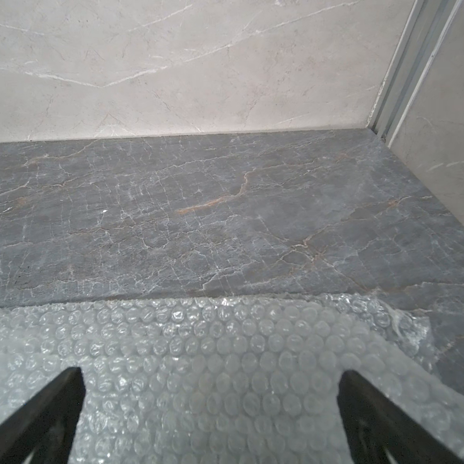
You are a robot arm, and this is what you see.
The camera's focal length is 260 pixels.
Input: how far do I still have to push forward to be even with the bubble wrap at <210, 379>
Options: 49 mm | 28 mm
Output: 49 mm
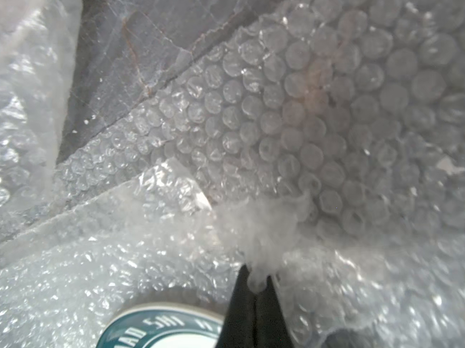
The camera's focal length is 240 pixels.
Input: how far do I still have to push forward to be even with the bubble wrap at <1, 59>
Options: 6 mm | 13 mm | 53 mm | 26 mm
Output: 53 mm
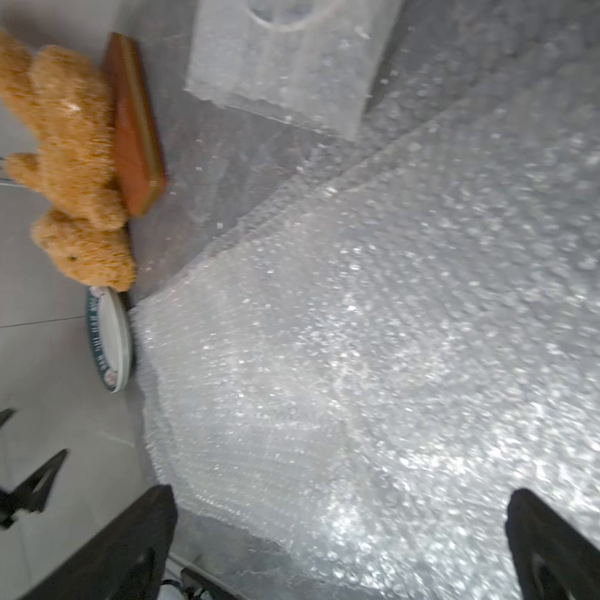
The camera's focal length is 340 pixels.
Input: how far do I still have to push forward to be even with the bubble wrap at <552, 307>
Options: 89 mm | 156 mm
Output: 89 mm
